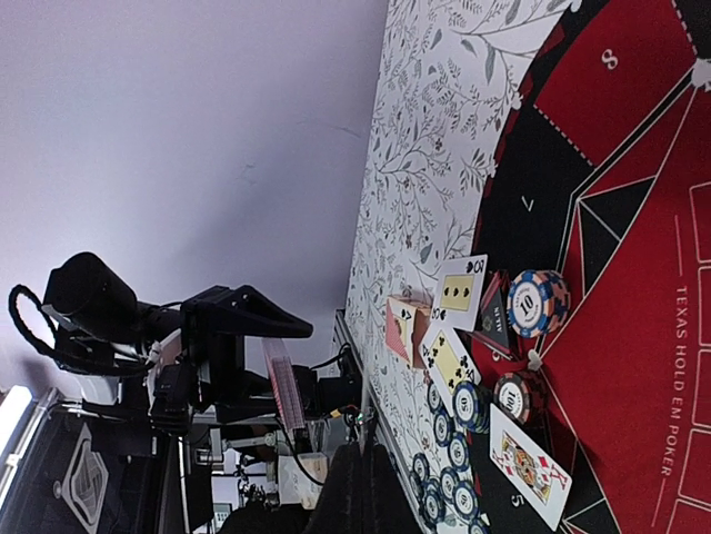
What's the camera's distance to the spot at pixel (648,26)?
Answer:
13.2 cm
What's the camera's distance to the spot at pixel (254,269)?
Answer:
74.2 cm
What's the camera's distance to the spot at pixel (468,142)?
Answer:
32.7 cm
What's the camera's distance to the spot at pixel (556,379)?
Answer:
21.2 cm
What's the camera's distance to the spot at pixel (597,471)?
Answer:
16.6 cm
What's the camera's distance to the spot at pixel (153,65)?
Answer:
53.8 cm
